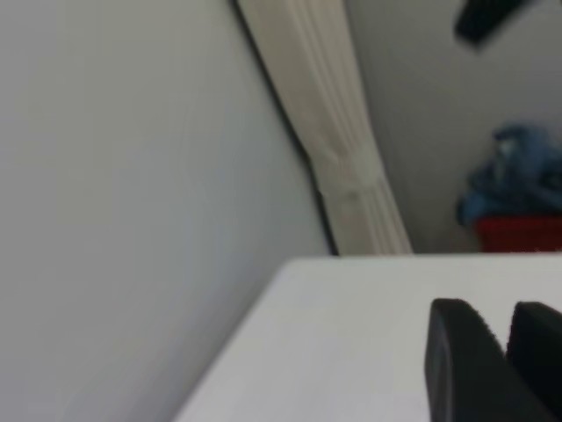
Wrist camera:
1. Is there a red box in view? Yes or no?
Yes
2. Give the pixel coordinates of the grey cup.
This image doesn't seem to have a grey cup in it.
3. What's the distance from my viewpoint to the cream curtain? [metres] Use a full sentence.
The distance between the lens and the cream curtain is 1.26 meters.
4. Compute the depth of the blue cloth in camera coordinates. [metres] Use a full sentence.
Seen from the camera, the blue cloth lies at a depth of 1.44 meters.
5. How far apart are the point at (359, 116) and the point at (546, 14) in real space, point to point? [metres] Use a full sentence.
Going straight from the point at (359, 116) to the point at (546, 14) covers 0.47 meters.
